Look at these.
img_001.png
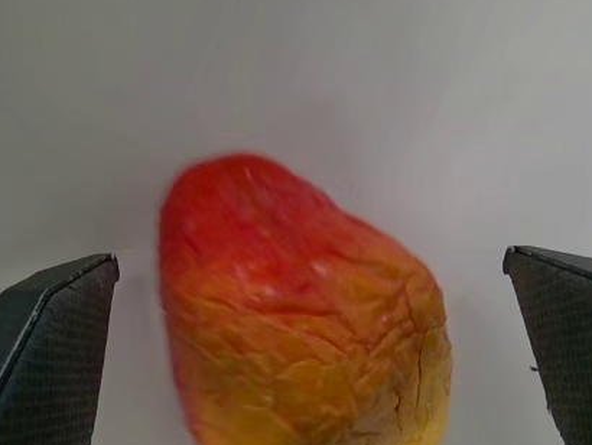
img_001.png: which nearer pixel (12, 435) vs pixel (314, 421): Pixel (12, 435).
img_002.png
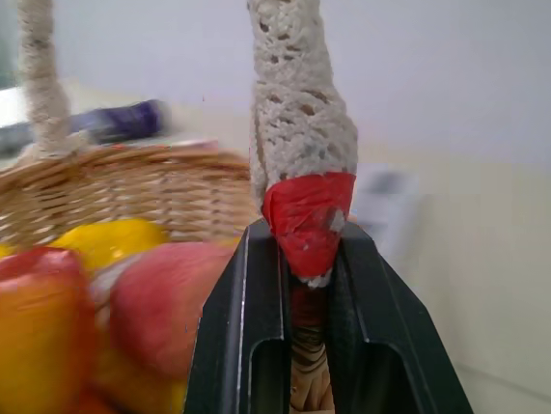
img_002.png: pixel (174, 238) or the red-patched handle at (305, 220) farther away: Pixel (174, 238).
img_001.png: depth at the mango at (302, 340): 88 mm.
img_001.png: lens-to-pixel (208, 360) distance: 91 mm.
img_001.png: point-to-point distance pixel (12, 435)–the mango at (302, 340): 43 mm.
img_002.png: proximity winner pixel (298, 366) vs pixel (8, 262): Pixel (298, 366).
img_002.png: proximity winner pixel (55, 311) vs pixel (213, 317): Pixel (213, 317).
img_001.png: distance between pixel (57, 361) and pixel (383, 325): 50 mm.
